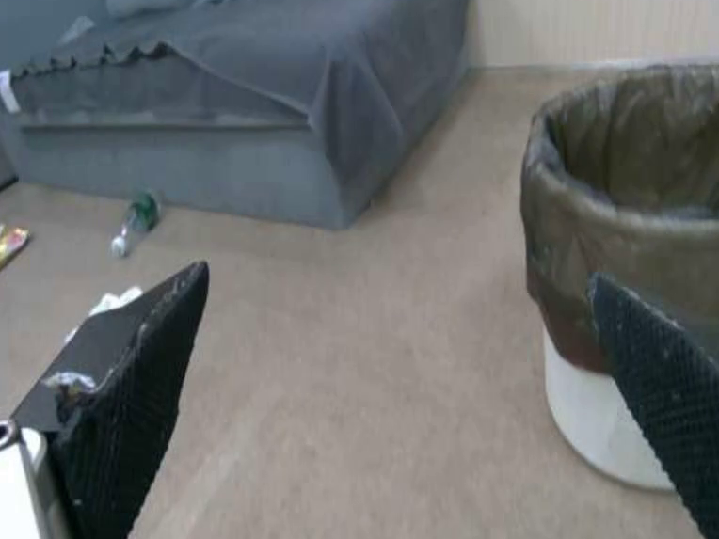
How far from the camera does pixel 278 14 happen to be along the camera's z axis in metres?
0.98

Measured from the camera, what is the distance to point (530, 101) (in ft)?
4.04

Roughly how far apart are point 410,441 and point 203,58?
68.4 cm

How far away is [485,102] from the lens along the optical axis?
128.2 centimetres

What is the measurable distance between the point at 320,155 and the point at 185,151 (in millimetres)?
381

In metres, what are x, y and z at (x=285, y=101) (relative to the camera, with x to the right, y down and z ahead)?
(-0.135, -0.229, 0.847)

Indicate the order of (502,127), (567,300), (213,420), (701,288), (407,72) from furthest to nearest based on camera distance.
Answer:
(502,127)
(407,72)
(213,420)
(567,300)
(701,288)

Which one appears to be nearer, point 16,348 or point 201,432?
point 201,432

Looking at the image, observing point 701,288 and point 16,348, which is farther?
point 16,348

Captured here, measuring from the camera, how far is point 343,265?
0.87m

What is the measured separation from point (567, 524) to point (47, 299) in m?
1.06

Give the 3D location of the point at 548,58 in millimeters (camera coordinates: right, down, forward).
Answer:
(544, -456, 1367)

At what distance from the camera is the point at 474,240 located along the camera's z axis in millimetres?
853

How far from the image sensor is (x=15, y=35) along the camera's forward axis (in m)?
1.44

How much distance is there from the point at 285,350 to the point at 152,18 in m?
1.00

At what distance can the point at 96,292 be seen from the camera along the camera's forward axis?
98.1 centimetres

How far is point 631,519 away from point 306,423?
1.240 feet

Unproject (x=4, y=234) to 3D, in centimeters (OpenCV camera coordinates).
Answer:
(-96.6, -7.1, 123.1)

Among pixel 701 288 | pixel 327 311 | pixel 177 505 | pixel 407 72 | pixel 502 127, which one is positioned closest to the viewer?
pixel 701 288

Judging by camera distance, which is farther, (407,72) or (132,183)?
(132,183)

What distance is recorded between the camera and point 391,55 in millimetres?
919

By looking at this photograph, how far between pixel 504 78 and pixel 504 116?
0.22m

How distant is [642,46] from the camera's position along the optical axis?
1.25 metres
